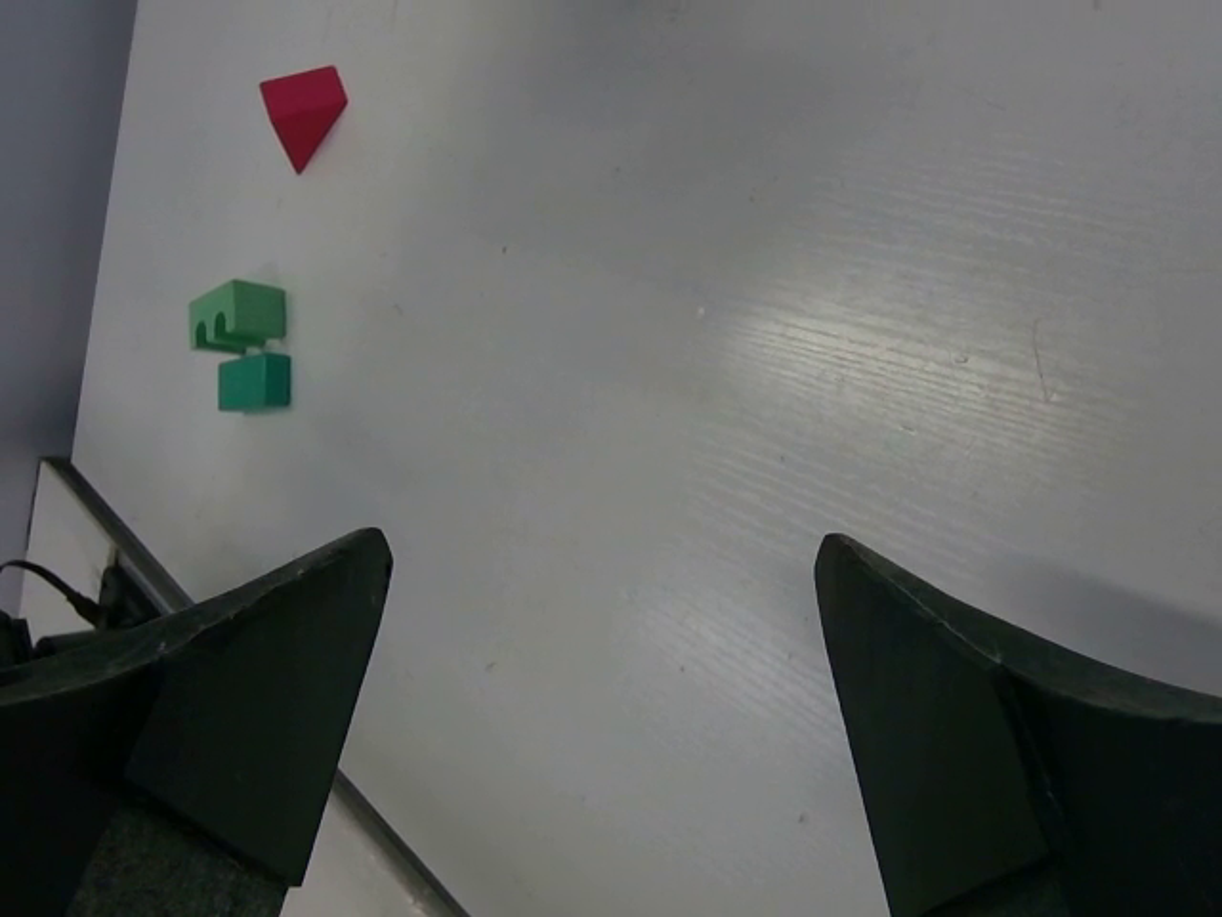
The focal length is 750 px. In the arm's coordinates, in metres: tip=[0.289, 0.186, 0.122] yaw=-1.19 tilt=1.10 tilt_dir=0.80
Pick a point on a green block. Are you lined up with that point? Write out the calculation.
Green block: at (239, 316)
Spot straight below the gripper: (825, 536)
Offset right in the picture ≈ -0.326 m
Offset up in the picture ≈ 0.116 m
Picture right, in the arm's axes = (cos(yaw), sin(yaw)) = (cos(-1.19), sin(-1.19)) = (0.372, -0.928)
Picture up, in the arm's axes = (-sin(yaw), cos(yaw)) = (0.928, 0.372)
Move = offset right × picture right + offset up × picture up = -0.326 × (0.372, -0.928) + 0.116 × (0.928, 0.372) = (-0.014, 0.346) m
New position = tip + move = (0.289, 0.186) + (-0.014, 0.346) = (0.275, 0.532) m
Distance to move = √((-0.014)² + 0.346²) = 0.346 m
Lined up (within 0.02 m)? 0.346 ≥ 0.02, so no
